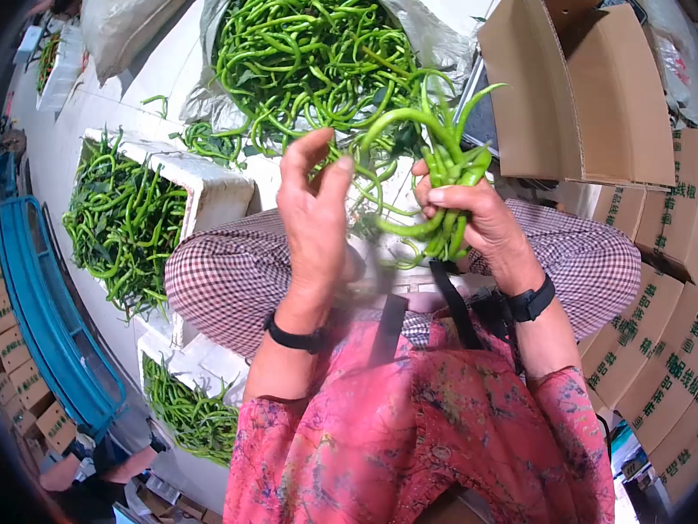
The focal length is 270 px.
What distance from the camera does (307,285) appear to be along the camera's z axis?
23.6 centimetres

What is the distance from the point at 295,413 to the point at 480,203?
29.9 centimetres

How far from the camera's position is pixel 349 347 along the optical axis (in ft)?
1.247

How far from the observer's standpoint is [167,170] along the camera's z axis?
42.0 cm

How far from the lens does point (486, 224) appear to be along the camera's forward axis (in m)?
0.236

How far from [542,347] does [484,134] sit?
438 mm

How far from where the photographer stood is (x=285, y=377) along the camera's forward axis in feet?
0.926

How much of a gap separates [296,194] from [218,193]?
0.355m

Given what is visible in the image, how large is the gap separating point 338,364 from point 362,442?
0.172 metres

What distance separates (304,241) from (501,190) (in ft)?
1.908

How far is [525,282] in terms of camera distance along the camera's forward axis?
252 mm

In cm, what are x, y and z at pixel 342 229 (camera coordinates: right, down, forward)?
(-0.5, -2.7, 21.9)

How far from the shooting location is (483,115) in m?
0.456

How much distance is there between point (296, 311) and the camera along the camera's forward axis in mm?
249

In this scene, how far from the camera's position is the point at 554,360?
0.787ft

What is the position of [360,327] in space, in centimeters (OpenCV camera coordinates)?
(1.6, 9.8, 39.5)

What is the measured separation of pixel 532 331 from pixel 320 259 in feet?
0.848

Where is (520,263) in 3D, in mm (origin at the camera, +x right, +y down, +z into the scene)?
(187, 4, 250)
